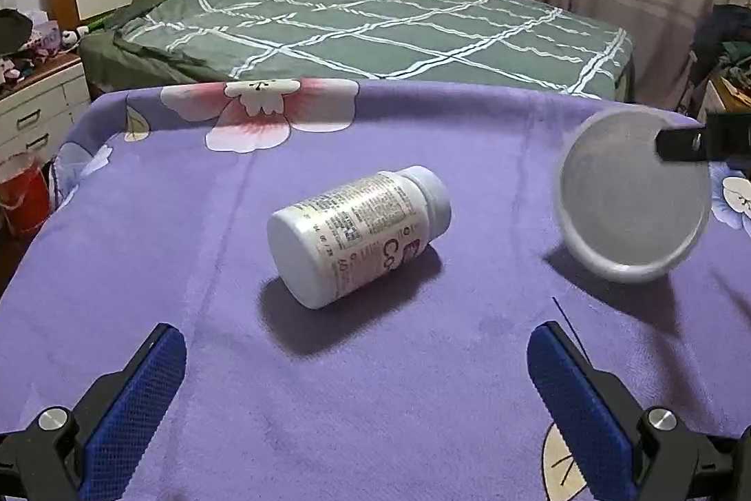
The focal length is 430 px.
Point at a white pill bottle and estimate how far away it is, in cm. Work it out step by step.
Location: (355, 234)
Edges: (340, 186), (382, 275)
Size in pixels = sqrt((382 - 340)^2 + (275 - 186)^2) = 98 px
Actual size ≈ 4.4 cm
Depth = focal length * actual size / size in pixels = 430 * 4.4 / 98 = 19.3 cm
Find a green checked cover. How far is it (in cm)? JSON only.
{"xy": [369, 29], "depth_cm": 125.9}
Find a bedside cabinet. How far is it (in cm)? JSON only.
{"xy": [25, 118], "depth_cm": 126.1}
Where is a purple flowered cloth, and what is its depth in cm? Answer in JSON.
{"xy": [286, 448], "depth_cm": 14.1}
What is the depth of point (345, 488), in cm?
12.9
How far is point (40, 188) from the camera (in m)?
1.261
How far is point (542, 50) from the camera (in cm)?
113.2
